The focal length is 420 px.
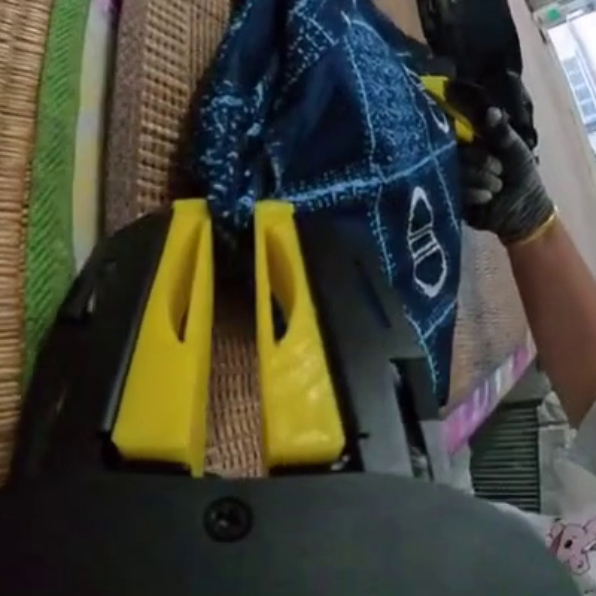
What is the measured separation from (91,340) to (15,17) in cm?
10.7

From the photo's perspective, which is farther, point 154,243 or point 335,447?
point 154,243

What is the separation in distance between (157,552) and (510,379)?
2.314 feet

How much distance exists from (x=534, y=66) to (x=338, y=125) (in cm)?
138.8

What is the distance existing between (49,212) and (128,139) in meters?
0.051

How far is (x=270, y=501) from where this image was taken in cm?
5.6

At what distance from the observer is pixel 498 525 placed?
56mm

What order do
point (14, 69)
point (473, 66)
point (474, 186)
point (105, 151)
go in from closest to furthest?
1. point (14, 69)
2. point (105, 151)
3. point (474, 186)
4. point (473, 66)

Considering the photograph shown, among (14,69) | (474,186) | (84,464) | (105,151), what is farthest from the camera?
(474,186)

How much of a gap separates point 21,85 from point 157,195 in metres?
0.065

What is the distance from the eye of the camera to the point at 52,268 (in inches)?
4.12

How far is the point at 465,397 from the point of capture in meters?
0.446

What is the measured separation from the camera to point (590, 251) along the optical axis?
1.142 metres

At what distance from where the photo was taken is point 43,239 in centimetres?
10.3

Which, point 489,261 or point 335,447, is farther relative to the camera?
point 489,261

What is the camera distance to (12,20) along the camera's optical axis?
0.091 metres

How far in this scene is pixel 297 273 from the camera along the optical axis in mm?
96

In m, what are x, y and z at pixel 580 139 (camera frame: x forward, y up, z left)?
(1.103, 0.438, -0.909)

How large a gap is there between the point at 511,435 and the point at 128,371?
1372 millimetres

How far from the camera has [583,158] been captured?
110.6 centimetres

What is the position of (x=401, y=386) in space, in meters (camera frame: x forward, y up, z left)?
(0.080, -0.017, -0.020)

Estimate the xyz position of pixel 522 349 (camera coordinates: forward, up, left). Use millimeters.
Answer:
(738, -111, -416)

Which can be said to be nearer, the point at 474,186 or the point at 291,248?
the point at 291,248
